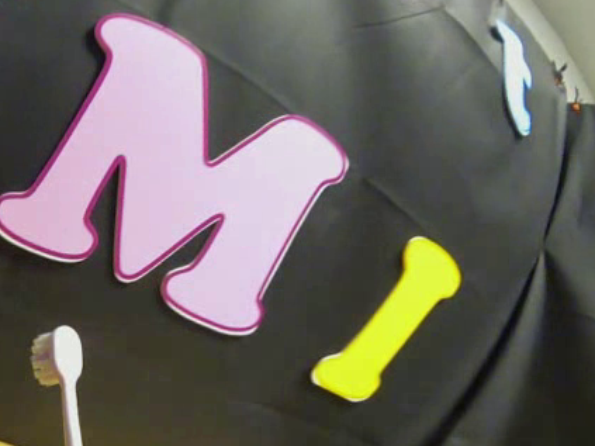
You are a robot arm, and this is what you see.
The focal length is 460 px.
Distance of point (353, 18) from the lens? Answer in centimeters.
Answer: Somewhere near 58.8 centimeters.
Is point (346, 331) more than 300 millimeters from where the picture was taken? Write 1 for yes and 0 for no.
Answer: 1
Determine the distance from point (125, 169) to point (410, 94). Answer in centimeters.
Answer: Approximately 44.2 centimeters.
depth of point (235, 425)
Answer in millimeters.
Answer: Depth: 573 millimeters.
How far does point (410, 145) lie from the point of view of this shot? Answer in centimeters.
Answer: 65.0 centimeters from the camera.
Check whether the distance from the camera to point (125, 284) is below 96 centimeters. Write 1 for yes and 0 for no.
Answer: 1
